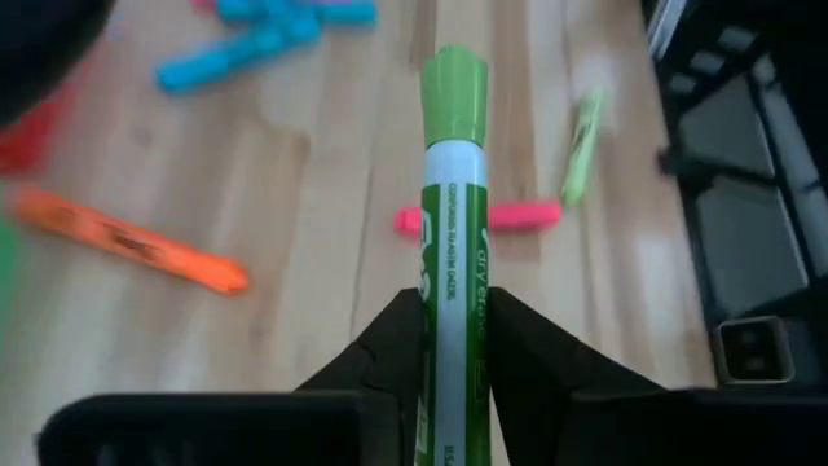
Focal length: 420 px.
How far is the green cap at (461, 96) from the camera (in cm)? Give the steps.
True size ≈ 1.7 cm
Opposite edges: (422, 96), (487, 96)
Size in pixels = 487 - 422 = 65 px
Distance from the camera = focal length × true size / size in pixels = 420 × 1.7 / 65 = 11.0 cm
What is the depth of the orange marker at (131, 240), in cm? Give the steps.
True size ≈ 1.7 cm
Opposite edges: (125, 257), (137, 226)
Size in pixels = √((137 - 125)² + (257 - 226)²) = 33 px
Distance from the camera = focal length × true size / size in pixels = 420 × 1.7 / 33 = 21.6 cm
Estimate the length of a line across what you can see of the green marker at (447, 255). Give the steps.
True size ≈ 1.5 cm
Opposite edges: (422, 255), (488, 255)
Size in pixels = 488 - 422 = 66 px
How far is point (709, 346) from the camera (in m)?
0.319
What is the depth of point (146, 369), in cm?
21.9
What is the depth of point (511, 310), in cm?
9.0
